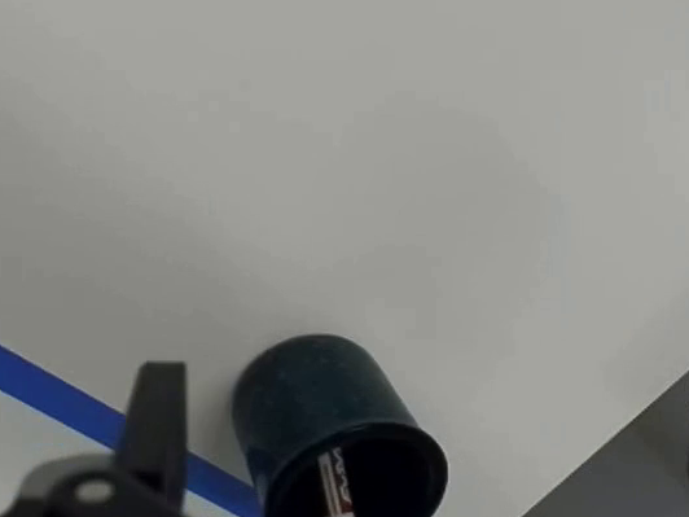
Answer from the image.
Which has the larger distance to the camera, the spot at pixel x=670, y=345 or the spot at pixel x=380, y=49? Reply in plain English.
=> As for the spot at pixel x=670, y=345 and the spot at pixel x=380, y=49, the farther away is the spot at pixel x=670, y=345.
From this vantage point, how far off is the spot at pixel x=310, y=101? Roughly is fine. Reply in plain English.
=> Measured from the camera, the spot at pixel x=310, y=101 is 19 inches away.
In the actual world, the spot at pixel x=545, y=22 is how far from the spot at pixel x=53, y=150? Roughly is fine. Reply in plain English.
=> The estimated distance from the spot at pixel x=53, y=150 to the spot at pixel x=545, y=22 is 10 inches.
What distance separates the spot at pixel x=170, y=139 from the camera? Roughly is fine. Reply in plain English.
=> The depth of the spot at pixel x=170, y=139 is 18 inches.
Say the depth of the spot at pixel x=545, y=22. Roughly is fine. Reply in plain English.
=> In this image, the depth of the spot at pixel x=545, y=22 is roughly 20 inches.
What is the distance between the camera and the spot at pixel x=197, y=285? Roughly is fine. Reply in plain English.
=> The distance from the camera to the spot at pixel x=197, y=285 is 20 inches.
